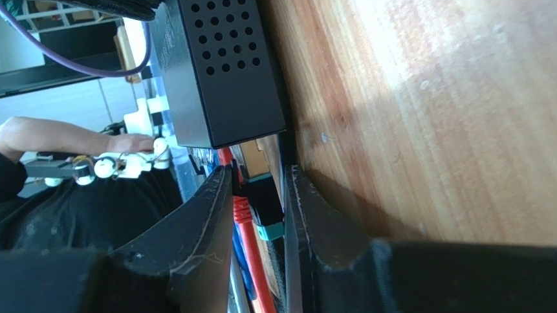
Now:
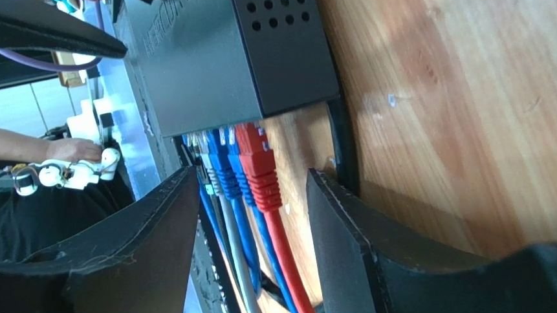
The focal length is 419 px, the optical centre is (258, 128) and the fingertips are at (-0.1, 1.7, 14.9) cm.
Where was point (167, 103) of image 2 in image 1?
[175, 118]
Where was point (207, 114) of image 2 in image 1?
[192, 135]
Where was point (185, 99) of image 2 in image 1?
[182, 119]
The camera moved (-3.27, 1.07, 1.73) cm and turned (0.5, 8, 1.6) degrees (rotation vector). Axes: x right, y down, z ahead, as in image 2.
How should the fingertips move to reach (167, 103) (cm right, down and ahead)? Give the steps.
Same point in image 1: (175, 118)
Lens distortion: small
With the camera's turn undone = (175, 118) rotated by (-0.5, -8, -1.6) degrees = (112, 125)
Disparity in x = 112 - 167 = -55 px
Pixels from centre = 112 - 258 = -146 px
Depth = (focal length * move right - pixels from centre * move ahead) / disparity = (419 * (-3.27) - (-146) * 1.73) / (-55) = (-1370.13 - (-252.58)) / (-55) = -1117.55 / (-55) = 20.3 cm
Right of the camera = (x - centre x) * depth / focal length = (167 - 258) * 20.3 / 419 = -4.4 cm
Down from the camera = (y - centre y) * depth / focal length = (103 - 128) * 20.3 / 419 = -1.2 cm
From the fingertips = (right, down, depth) - fingertips = (-4.4, -1.2, 20.3) - (-0.1, 1.7, 14.9) = (-4.3, -2.9, 5.4) cm
Would the fingertips close on that exact spot? no
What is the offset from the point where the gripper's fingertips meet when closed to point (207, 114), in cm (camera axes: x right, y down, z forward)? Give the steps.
Same point in image 1: (192, 135)
Lens distortion: small
With the camera's turn undone = (192, 135) rotated by (-0.5, -8, -1.6) degrees = (131, 142)
Disparity in x = 131 - 207 = -76 px
Pixels from centre = 131 - 258 = -127 px
Depth = (focal length * move right - pixels from centre * move ahead) / disparity = (419 * (-3.27) - (-127) * 1.73) / (-76) = (-1370.13 - (-219.71)) / (-76) = -1150.42 / (-76) = 15.1 cm
Right of the camera = (x - centre x) * depth / focal length = (207 - 258) * 15.1 / 419 = -1.8 cm
Down from the camera = (y - centre y) * depth / focal length = (114 - 128) * 15.1 / 419 = -0.5 cm
From the fingertips = (right, down, depth) - fingertips = (-1.8, -0.5, 15.1) - (-0.1, 1.7, 14.9) = (-1.7, -2.2, 0.2) cm
Would the fingertips close on that exact spot? no
